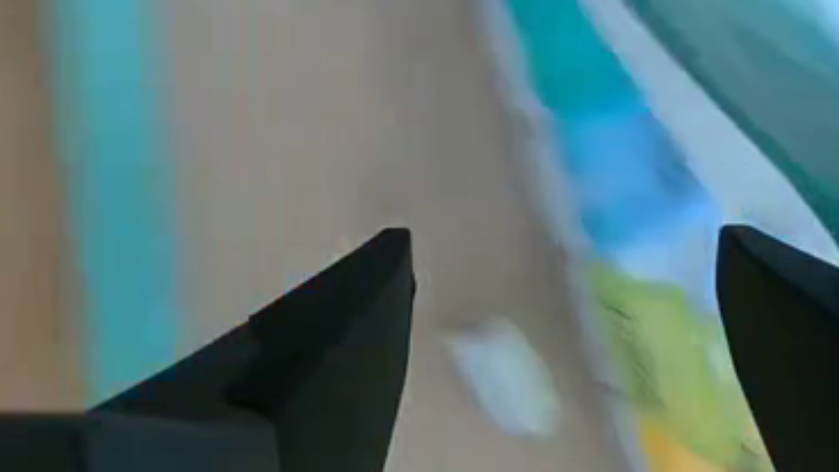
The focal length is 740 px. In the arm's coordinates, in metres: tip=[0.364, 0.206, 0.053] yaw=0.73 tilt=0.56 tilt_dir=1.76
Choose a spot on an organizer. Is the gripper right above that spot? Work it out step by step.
Organizer: pixel (630, 249)
Where the gripper would land: (469, 248)
Error right in the picture ≈ 0.038 m
Error up in the picture ≈ -0.001 m
Picture right, in the arm's axes = (cos(yaw), sin(yaw)) = (cos(0.73), sin(0.73)) = (0.745, 0.667)
Picture up, in the arm's axes = (-sin(yaw), cos(yaw)) = (-0.667, 0.745)
Move = error right · picture right + error up · picture up = 0.038 · (0.745, 0.667) + (-0.001) · (-0.667, 0.745) = (0.029, 0.025) m
Goal = tip + move = (0.364, 0.206) + (0.029, 0.025) = (0.393, 0.231) m
Distance to move = √(0.029² + 0.025²) = 0.038 m
Lined up (within 0.02 m)? 0.038 ≥ 0.02, so no
